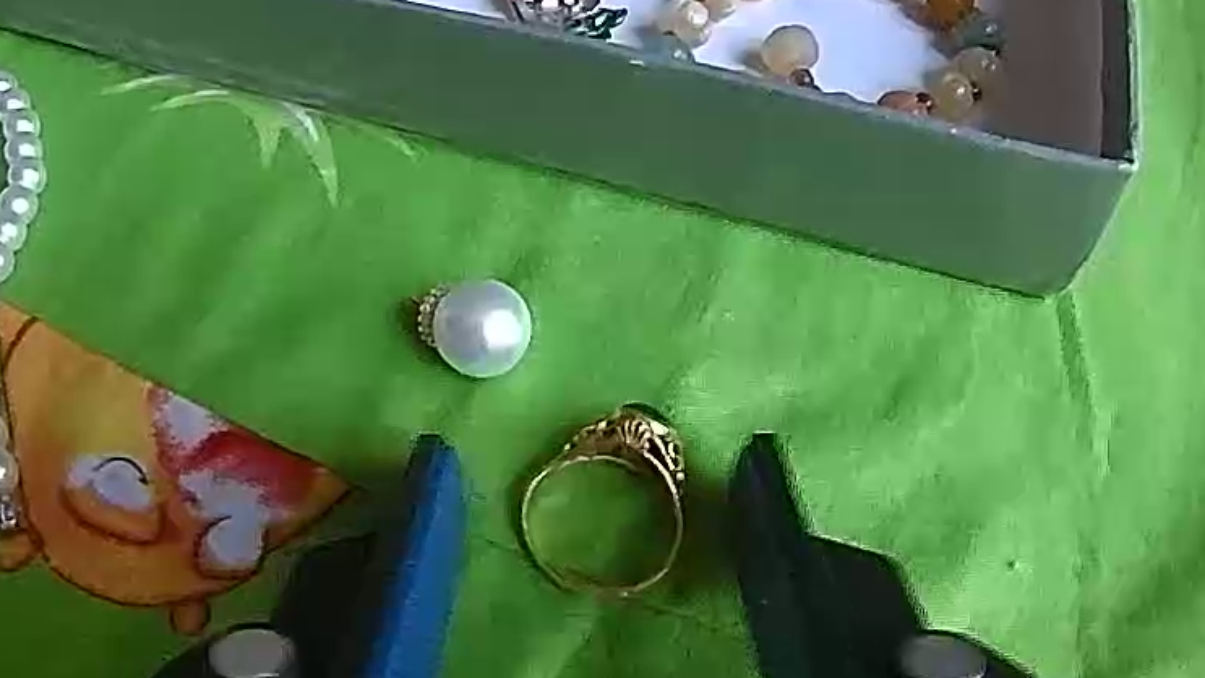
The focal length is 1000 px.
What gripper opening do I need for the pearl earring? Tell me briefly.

Close to 1.7 cm.

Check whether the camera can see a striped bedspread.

No.

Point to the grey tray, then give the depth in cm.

300,41, 16.0 cm

